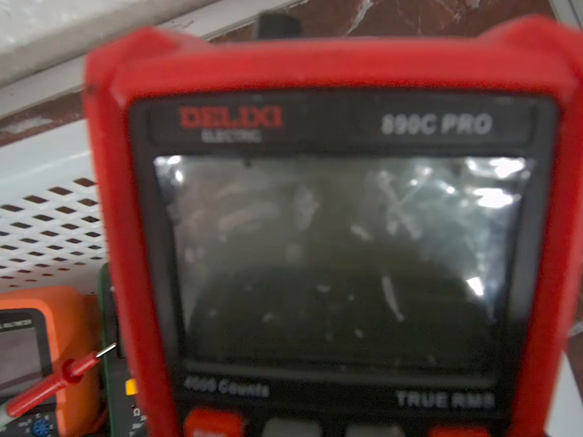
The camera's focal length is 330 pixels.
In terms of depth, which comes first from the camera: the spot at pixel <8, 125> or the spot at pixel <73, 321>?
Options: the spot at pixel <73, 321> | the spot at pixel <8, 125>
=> the spot at pixel <73, 321>
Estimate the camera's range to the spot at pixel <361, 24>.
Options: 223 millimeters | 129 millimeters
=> 223 millimeters
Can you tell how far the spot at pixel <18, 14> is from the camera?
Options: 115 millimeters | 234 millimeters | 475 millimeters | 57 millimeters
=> 234 millimeters
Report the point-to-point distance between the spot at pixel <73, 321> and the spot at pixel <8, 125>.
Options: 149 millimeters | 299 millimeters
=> 149 millimeters
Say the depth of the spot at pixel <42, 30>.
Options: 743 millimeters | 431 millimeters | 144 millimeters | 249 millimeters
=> 249 millimeters
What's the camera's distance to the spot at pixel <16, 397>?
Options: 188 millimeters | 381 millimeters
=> 188 millimeters
